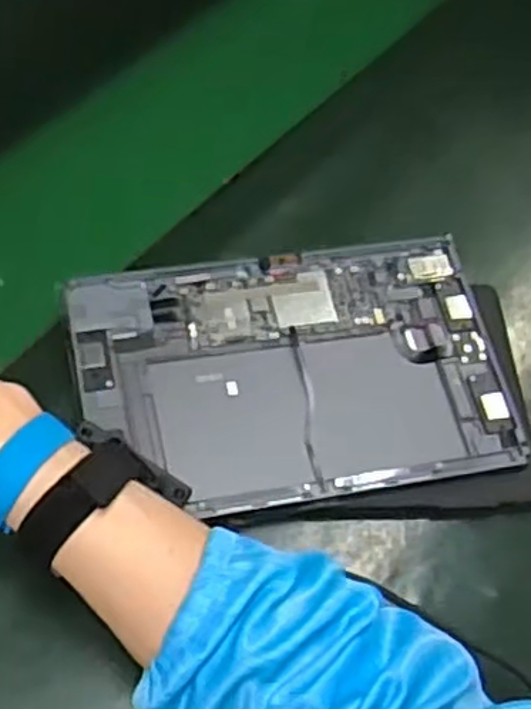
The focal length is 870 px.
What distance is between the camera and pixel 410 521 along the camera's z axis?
0.51 meters

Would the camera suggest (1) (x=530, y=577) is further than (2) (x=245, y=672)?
Yes

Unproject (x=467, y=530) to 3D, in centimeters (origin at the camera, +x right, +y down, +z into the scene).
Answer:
(11.8, 10.4, 51.2)

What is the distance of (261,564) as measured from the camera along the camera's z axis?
14.85 inches

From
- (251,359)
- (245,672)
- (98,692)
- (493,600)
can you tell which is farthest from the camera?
(251,359)

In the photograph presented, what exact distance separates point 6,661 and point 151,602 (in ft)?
0.37

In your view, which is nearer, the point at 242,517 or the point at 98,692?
the point at 98,692

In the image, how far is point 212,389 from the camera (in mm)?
529

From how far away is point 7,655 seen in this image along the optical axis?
43.8 centimetres

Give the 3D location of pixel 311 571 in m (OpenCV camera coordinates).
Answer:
(0.021, 0.101, 0.400)

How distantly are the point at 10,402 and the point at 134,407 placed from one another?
11.6 cm

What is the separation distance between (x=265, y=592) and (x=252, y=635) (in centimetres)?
1.9

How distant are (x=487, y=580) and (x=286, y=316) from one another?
0.20m

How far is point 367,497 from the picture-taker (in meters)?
0.50

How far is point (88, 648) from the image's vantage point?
0.44m

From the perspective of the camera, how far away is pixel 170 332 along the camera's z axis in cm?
54.1

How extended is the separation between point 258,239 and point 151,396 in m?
0.15

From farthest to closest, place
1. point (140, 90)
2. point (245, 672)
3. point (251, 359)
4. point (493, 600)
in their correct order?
1. point (140, 90)
2. point (251, 359)
3. point (493, 600)
4. point (245, 672)

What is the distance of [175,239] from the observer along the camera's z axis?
605 mm

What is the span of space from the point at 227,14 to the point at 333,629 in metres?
0.52

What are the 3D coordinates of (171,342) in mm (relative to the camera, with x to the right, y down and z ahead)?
(-58, -7, 538)

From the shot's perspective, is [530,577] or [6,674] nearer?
[6,674]

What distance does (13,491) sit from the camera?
14.87 inches
